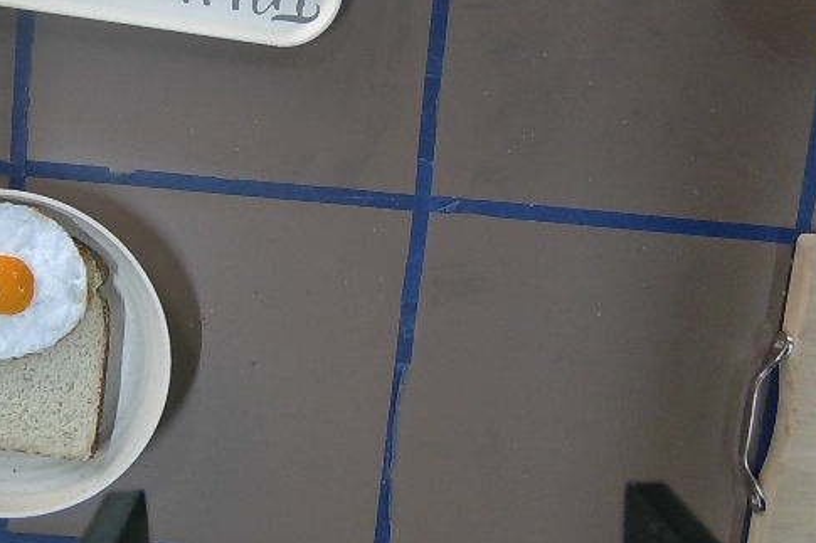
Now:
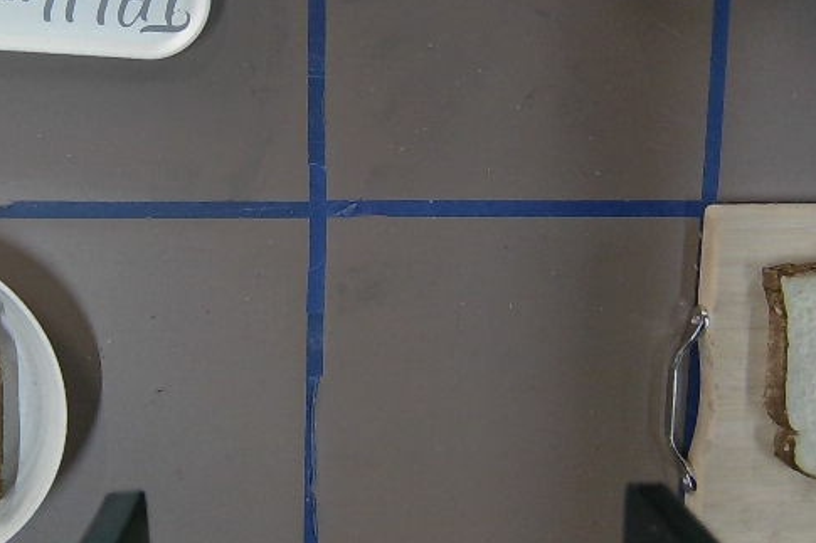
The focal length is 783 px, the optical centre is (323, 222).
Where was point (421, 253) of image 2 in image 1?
[517, 254]
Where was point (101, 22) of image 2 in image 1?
[236, 8]
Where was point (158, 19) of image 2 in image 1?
[290, 9]
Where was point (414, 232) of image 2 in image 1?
[512, 234]
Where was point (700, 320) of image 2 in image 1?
[784, 345]
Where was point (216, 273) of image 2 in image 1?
[319, 255]
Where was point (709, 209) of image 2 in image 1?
[802, 237]
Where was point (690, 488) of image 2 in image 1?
[759, 508]
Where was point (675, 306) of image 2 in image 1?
[760, 329]
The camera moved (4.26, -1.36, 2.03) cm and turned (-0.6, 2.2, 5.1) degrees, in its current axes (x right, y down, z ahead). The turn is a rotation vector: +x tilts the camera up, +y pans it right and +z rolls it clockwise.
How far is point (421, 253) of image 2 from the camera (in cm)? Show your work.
In image 1: (517, 254)
Lens distortion: small
With the camera's turn undone = (517, 254) rotated by (0.6, -2.2, -5.1) degrees = (487, 230)
Disparity in x = 487 - 421 = 66 px
Pixels from centre = 487 - 323 = 164 px
Depth = (focal length * move right - pixels from centre * move ahead) / disparity = (783 * 4.26 - 164 * 2.03) / 66 = (3335.58 - 332.92) / 66 = 3002.66 / 66 = 45.5 cm
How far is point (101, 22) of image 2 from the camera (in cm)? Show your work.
In image 1: (236, 8)
Lens distortion: small
With the camera's turn undone = (236, 8) rotated by (0.6, -2.2, -5.1) degrees = (186, 8)
Disparity in x = 186 - 101 = 85 px
Pixels from centre = 186 - 323 = -137 px
Depth = (focal length * move right - pixels from centre * move ahead) / disparity = (783 * 4.26 - (-137) * 2.03) / 85 = (3335.58 - (-278.11)) / 85 = 3613.69 / 85 = 42.5 cm
